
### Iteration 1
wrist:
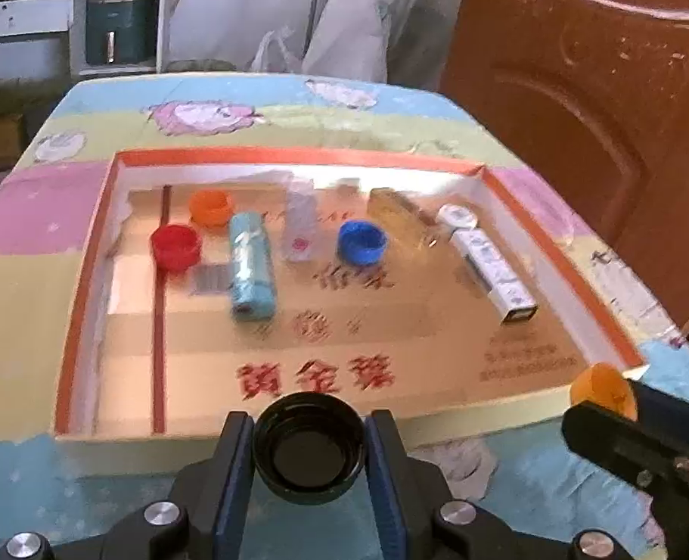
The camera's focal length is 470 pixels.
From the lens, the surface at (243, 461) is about 9.7 cm away.
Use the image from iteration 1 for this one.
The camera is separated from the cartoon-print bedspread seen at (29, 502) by 13.8 cm.

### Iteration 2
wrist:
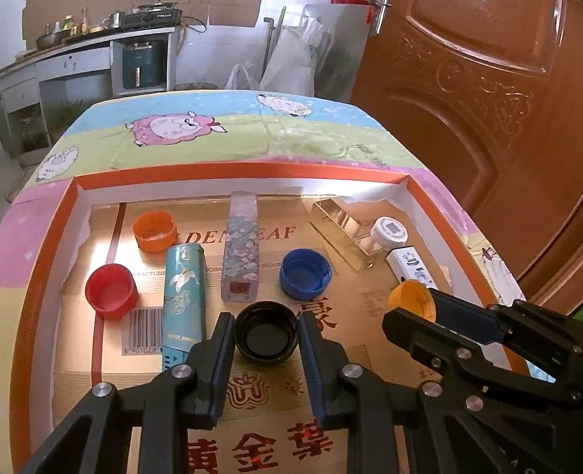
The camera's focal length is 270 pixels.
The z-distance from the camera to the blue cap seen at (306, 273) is 16.1 cm.
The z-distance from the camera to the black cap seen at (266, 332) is 12.5 cm.
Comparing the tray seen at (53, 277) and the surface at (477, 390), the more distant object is the tray seen at (53, 277).
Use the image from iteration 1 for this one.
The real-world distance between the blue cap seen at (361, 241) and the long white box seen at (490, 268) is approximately 8.7 cm.
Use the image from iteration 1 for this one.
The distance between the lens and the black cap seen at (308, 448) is 11.8 cm.
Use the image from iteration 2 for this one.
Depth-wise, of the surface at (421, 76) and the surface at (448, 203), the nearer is the surface at (448, 203).
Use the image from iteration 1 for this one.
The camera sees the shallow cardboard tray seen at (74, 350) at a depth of 17.4 cm.
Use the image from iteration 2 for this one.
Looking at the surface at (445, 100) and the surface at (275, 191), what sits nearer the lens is the surface at (275, 191).
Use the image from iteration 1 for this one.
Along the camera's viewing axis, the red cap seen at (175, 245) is 25.5 cm out.
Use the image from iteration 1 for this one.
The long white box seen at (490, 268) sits 29.6 cm from the camera.
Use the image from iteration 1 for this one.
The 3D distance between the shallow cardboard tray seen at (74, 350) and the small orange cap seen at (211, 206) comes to 15.4 cm.
